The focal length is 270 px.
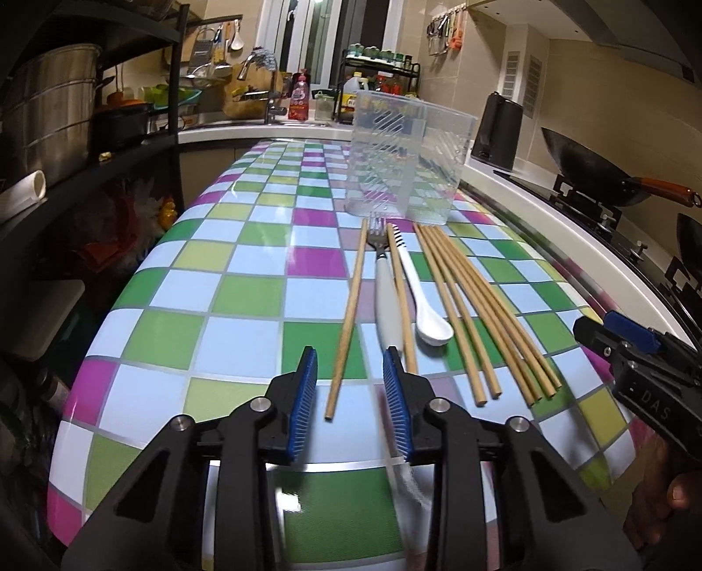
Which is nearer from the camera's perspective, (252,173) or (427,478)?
(427,478)

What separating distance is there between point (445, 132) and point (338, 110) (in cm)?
106.9

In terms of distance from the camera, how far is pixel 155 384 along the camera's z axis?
0.363 feet

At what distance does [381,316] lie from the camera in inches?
6.87

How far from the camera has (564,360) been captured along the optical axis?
16.5 cm

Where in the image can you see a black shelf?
[88, 171]

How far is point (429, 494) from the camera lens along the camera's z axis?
9.2cm

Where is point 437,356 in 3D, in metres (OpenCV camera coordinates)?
(0.055, 0.045, 0.163)

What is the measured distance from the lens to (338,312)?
0.184m

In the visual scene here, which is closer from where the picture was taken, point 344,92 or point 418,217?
point 418,217

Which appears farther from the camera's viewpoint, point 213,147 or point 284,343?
point 213,147

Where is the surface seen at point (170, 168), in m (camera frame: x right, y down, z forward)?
(-0.622, -0.402, 0.713)

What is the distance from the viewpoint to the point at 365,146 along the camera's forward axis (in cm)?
27.9

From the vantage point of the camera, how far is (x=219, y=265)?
0.203 m

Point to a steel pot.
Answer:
(48, 128)

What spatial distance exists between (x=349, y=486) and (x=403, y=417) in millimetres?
52

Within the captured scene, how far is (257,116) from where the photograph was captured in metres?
1.086

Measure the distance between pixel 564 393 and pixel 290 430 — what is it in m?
0.191

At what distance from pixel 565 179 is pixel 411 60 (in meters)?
1.066
